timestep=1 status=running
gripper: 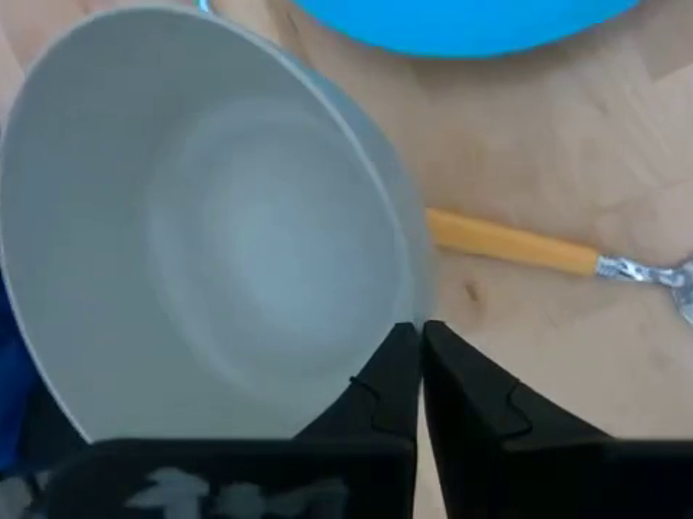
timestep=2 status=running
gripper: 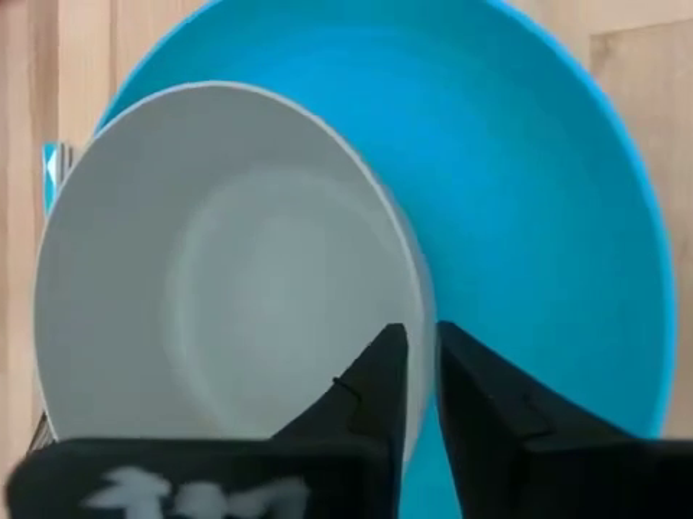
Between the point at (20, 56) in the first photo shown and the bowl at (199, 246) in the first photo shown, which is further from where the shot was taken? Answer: the point at (20, 56) in the first photo shown
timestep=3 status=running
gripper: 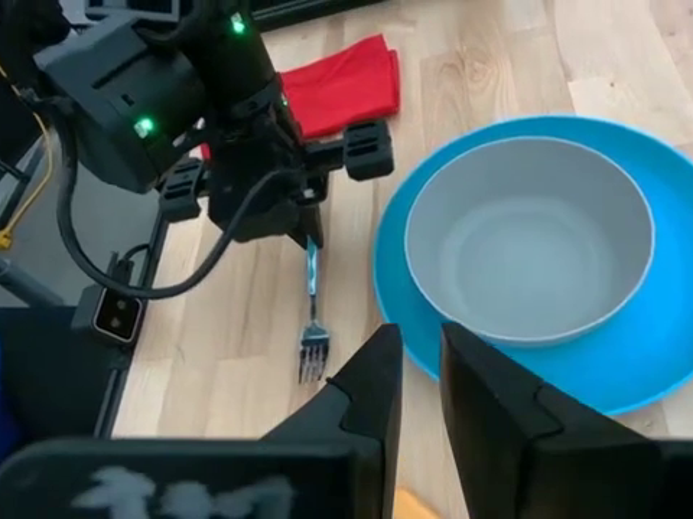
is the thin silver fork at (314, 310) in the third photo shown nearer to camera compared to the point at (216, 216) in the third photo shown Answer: no
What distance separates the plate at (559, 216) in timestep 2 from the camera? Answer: 150 mm
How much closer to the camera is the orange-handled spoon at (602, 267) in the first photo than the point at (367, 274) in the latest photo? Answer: 183 mm
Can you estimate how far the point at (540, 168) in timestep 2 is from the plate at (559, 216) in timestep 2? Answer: 18 mm
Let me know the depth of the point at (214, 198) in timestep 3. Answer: 301 mm
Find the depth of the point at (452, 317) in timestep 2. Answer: 177 mm
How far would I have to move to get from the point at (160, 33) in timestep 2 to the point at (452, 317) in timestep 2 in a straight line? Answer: 209 mm
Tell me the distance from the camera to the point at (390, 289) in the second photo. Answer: 168 mm
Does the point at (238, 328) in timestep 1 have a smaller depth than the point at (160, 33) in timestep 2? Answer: yes
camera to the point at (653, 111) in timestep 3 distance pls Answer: 391 mm
